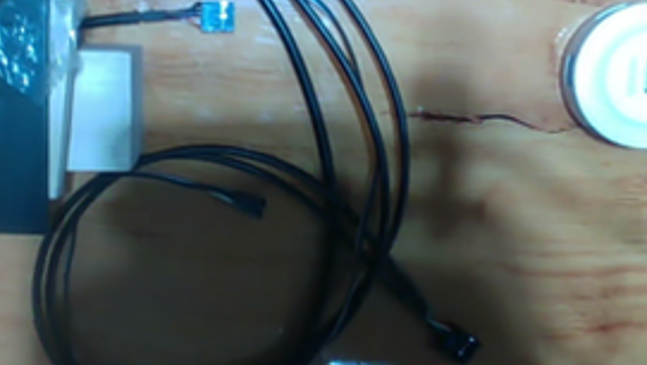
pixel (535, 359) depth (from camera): 50.0 cm
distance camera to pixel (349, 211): 47.6 cm
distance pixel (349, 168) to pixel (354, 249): 3.6 cm
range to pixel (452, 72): 47.3 cm
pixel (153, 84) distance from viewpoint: 46.2 cm
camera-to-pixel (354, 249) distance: 48.0 cm
